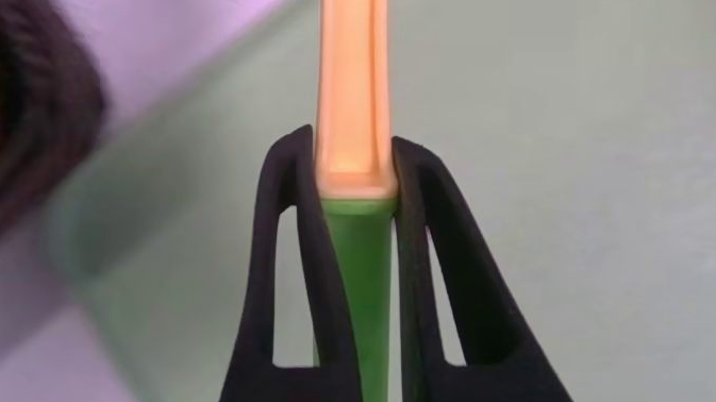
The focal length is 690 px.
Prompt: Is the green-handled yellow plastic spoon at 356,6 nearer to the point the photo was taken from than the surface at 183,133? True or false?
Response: True.

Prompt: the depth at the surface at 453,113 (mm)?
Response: I'd estimate 274 mm.

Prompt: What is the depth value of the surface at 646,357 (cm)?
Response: Maybe 26.3 cm.

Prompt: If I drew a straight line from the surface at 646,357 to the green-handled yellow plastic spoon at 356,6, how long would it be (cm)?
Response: Around 21.2 cm.

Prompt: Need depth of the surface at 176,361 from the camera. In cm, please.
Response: Roughly 28.9 cm from the viewpoint.

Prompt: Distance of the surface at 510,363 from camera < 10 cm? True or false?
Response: True.

